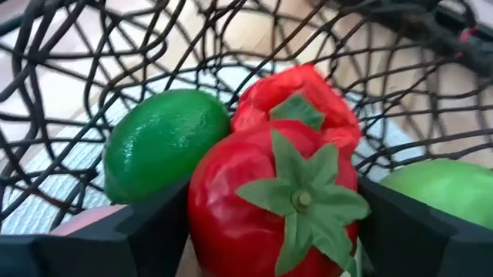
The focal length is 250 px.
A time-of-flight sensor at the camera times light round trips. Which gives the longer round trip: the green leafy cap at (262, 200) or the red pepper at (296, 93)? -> the red pepper
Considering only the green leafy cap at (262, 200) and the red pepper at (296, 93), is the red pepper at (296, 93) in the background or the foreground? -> the background
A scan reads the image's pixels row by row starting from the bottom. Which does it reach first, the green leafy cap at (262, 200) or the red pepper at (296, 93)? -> the green leafy cap
